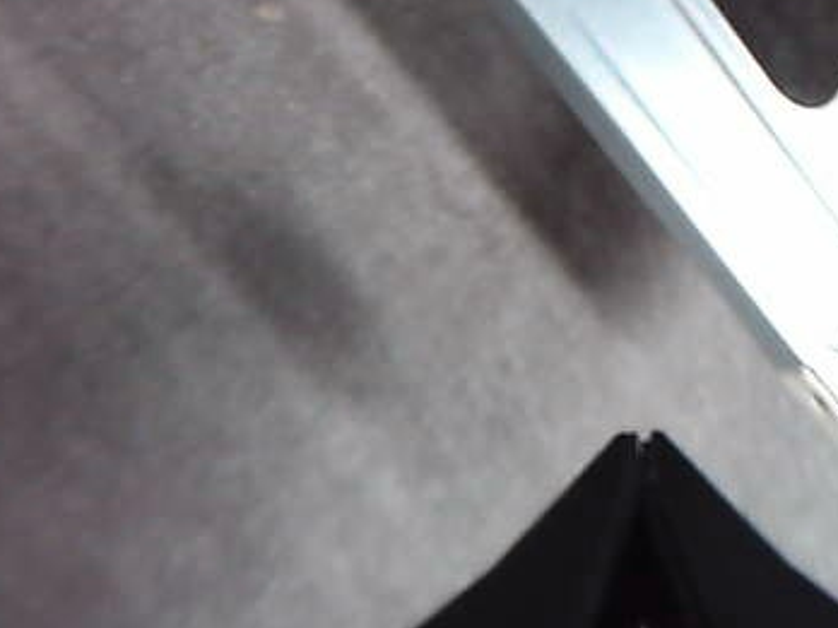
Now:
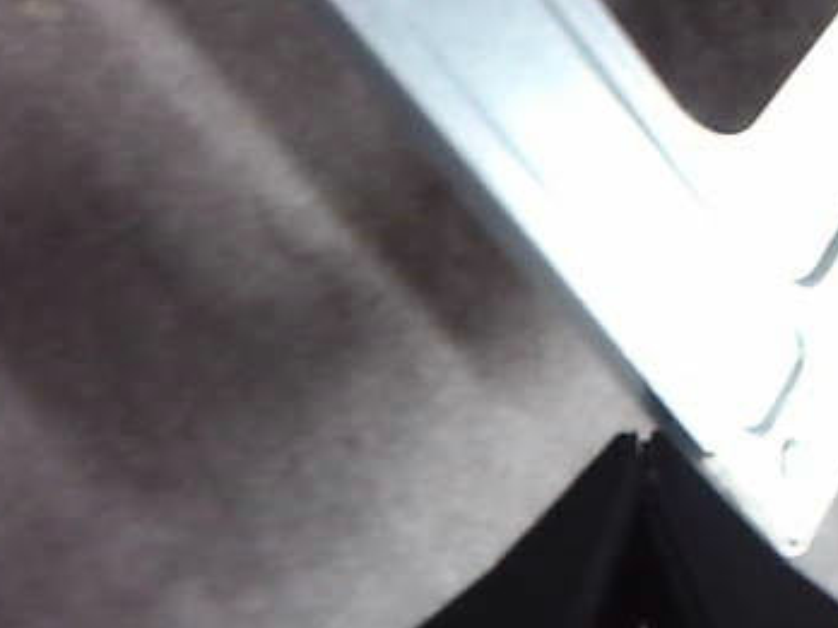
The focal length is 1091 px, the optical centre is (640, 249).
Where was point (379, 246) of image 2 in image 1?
[521, 205]
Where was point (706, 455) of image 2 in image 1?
[804, 367]
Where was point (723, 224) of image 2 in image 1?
[814, 182]
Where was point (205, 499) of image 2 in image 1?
[399, 405]
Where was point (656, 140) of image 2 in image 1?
[759, 113]
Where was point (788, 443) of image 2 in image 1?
out of view
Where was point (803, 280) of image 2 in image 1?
out of view
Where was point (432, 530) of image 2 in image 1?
[568, 440]
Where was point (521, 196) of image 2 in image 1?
[659, 157]
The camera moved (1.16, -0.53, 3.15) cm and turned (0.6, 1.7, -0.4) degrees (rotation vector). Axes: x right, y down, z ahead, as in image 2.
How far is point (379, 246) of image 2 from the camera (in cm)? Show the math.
Same point in image 1: (521, 205)
Lens distortion: small
Corrected for the turn = (521, 205) rotated by (-0.6, -1.7, 0.4) degrees = (488, 215)
Shift in x = 488 − 379 = 109 px
Pixels from centre = 488 − 640 = -152 px
Depth = (focal length × move right − pixels from centre × move ahead) / shift = (1091 × 1.16 − (-152) × 3.15) / 109 = (1265.56 − (-478.8)) / 109 = 1744.36 / 109 = 16.0 cm
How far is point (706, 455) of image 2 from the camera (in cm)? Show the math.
Same point in image 1: (804, 367)
Lens distortion: small
Corrected for the turn = (804, 367) rotated by (-0.6, -1.7, 0.4) degrees = (770, 379)
Shift in y = 379 − 455 = -76 px
Pixels from centre = 379 − 249 = 130 px
Depth = (focal length × move down − pixels from centre × move ahead) / shift = (1091 × (-0.53) − 130 × 3.15) / (-76) = (-578.23 − 409.5) / (-76) = -987.73 / (-76) = 13.0 cm
